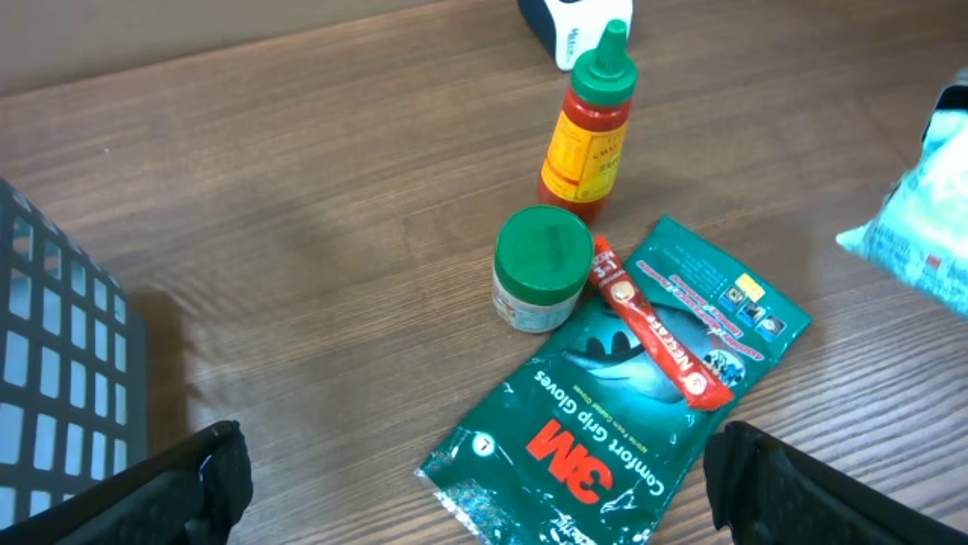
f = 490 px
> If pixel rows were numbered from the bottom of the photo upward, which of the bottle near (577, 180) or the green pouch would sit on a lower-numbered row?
the green pouch
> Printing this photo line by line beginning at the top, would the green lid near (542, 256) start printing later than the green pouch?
no
